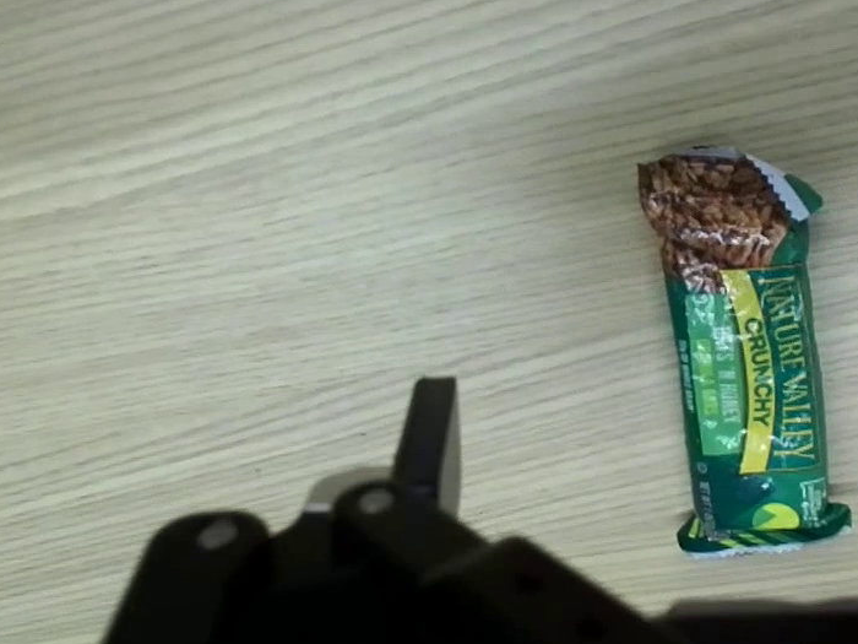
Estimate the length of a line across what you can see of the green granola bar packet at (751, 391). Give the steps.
Real size ≈ 12.8 cm
Opposite edges: (725, 149), (769, 551)
Apparent size = sqrt((769 - 725)^2 + (551 - 149)^2) = 404 px
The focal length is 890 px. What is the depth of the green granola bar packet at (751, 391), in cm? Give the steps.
Distance = focal length * real size / apparent size = 890 * 12.8 / 404 = 28.2 cm
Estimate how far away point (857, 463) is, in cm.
29.6
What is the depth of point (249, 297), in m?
0.306
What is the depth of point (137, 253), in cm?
30.6
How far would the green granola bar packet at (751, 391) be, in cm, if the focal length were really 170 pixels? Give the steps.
Distance = focal length * real size / apparent size = 170 * 12.8 / 404 = 5.4 cm
